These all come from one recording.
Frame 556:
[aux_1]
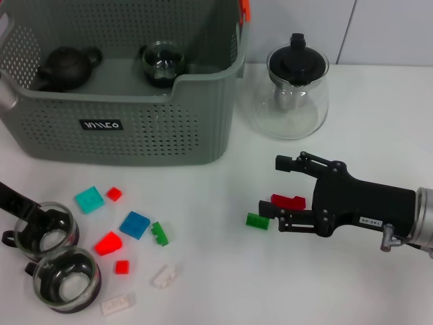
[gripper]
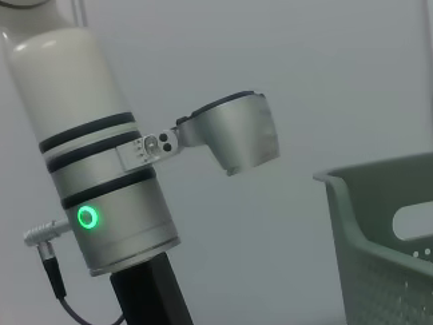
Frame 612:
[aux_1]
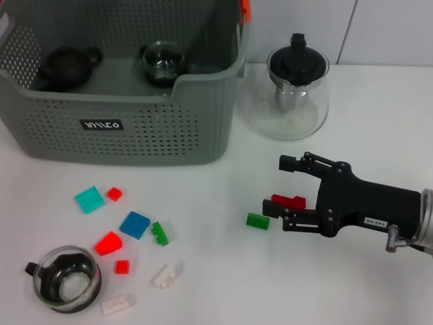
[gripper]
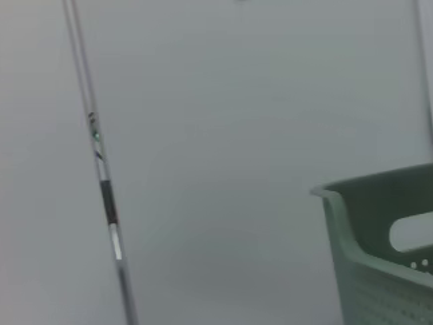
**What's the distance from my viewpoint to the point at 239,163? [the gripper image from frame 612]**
The point at 239,163 sits about 0.844 m away.

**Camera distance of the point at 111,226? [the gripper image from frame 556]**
0.462 m.

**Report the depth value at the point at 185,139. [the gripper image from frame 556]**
That's 0.487 m.

